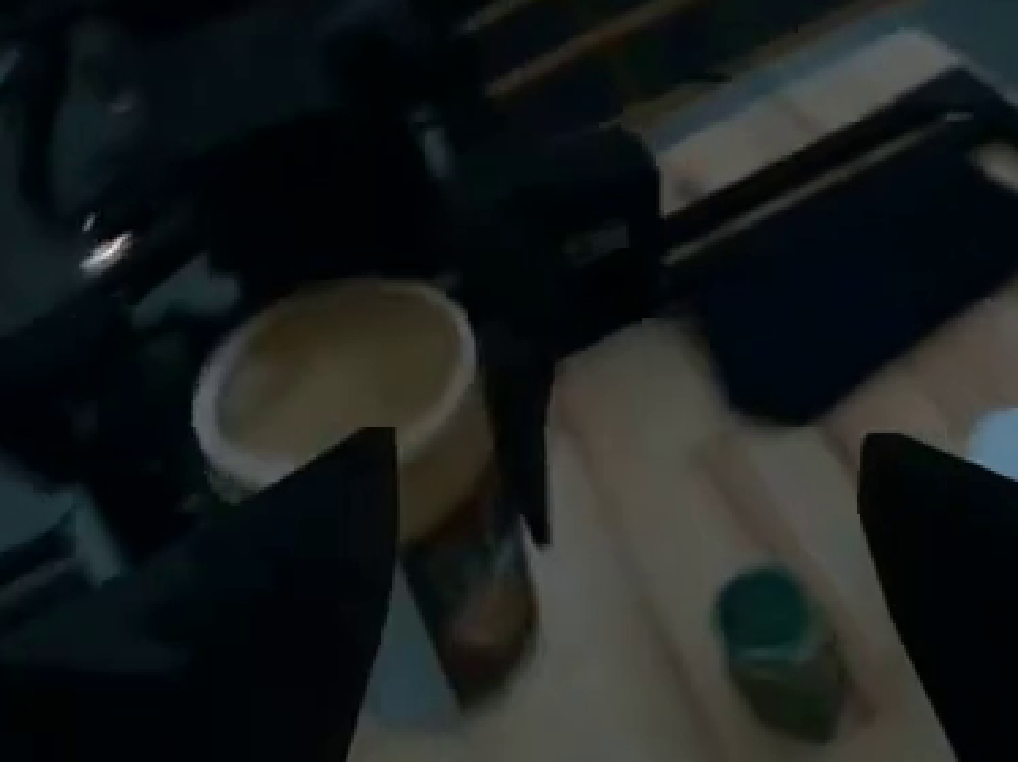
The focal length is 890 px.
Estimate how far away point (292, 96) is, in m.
0.208
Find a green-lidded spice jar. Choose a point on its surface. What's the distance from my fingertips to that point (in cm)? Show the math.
Where the fingertips would meet: pixel (648, 464), depth ≈ 10.9 cm
Green-lidded spice jar: pixel (777, 635), depth ≈ 38.0 cm
Ahead = object depth − fingertip depth = 38.0 − 10.9 = 27.1 cm
Right of the fingertips ≈ 8.2 cm
Down from the fingertips ≈ 12.0 cm
Straight-line distance = √(ahead² + right² + down²) = √(27.1² + 8.2² + 12.0²) = 30.8 cm
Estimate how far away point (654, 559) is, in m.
0.548
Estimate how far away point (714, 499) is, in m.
0.561
